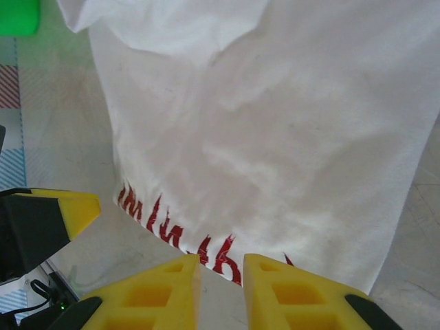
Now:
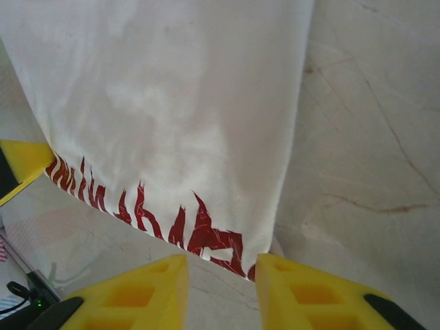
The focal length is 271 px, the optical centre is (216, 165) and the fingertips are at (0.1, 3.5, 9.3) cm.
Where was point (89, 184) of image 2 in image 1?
[162, 221]
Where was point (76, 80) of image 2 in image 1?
[169, 128]
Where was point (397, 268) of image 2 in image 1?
out of view
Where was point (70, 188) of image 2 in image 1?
[136, 217]
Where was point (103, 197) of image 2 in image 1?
[179, 236]
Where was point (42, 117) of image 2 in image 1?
[124, 149]
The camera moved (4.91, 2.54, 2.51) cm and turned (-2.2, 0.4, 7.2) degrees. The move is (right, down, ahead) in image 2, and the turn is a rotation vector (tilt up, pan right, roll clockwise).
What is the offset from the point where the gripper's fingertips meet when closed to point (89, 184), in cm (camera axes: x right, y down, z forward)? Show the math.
Match in image 1: (162, 221)
Lens distortion: small
With the camera's turn undone = (162, 221) rotated by (2.2, -0.4, -7.2) degrees = (167, 217)
Shift in x = 167 - 89 = 78 px
Pixels from centre = 167 - 216 = -49 px
Depth = (focal length · move right - pixels from centre · move ahead) / shift = (271 · 4.91 - (-49) · 2.51) / 78 = (1330.61 - (-122.99)) / 78 = 1453.6 / 78 = 18.6 cm
Right of the camera = (x - centre x) · depth / focal length = (89 - 216) · 18.6 / 271 = -8.7 cm
Down from the camera = (y - centre y) · depth / focal length = (184 - 165) · 18.6 / 271 = 1.3 cm
From the fingertips = (right, down, depth) - fingertips = (-8.7, 1.3, 18.6) - (0.1, 3.5, 9.3) = (-8.8, -2.2, 9.3) cm
Would the fingertips close on that exact spot? no
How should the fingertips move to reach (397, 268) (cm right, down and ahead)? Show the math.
Match in image 1: out of view, so can't triangulate
Depth ≈ 8.8 cm
Right of the camera = (x - centre x) · depth / focal length = (397 - 216) · 8.8 / 271 = 5.9 cm
Down from the camera = (y - centre y) · depth / focal length = (268 - 165) · 8.8 / 271 = 3.3 cm
From the fingertips = (right, down, depth) - fingertips = (5.9, 3.3, 8.8) - (0.1, 3.5, 9.3) = (5.8, -0.2, -0.5) cm
Would the fingertips close on that exact spot? no
